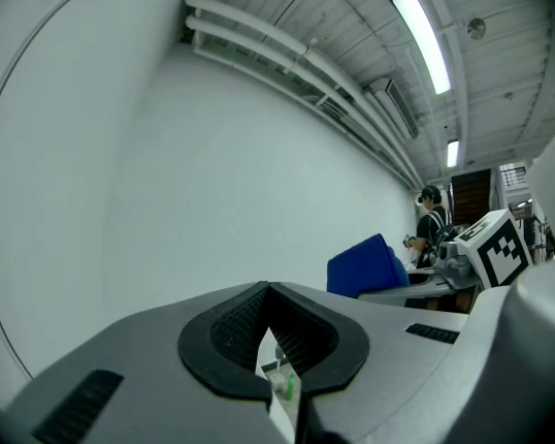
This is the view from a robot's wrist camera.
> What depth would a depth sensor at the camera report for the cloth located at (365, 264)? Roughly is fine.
approximately 20 cm
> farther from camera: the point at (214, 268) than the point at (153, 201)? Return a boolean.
true
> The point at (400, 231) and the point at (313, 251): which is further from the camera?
the point at (400, 231)
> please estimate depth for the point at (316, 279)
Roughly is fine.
approximately 143 cm
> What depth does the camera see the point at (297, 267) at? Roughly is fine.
approximately 133 cm
